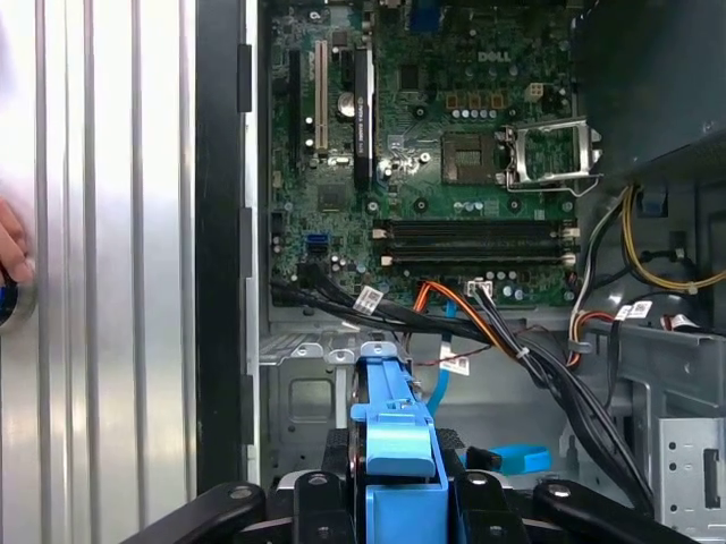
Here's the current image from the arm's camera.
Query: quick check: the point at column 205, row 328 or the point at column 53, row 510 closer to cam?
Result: point at column 205, row 328
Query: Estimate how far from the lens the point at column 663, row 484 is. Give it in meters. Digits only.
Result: 0.216
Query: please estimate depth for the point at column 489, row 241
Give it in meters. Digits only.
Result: 0.354
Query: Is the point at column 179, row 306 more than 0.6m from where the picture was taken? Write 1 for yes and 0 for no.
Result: 0
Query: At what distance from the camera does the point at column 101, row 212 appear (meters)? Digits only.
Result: 0.377
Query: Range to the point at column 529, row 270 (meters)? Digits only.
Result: 0.362
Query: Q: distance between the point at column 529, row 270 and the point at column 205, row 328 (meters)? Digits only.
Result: 0.262
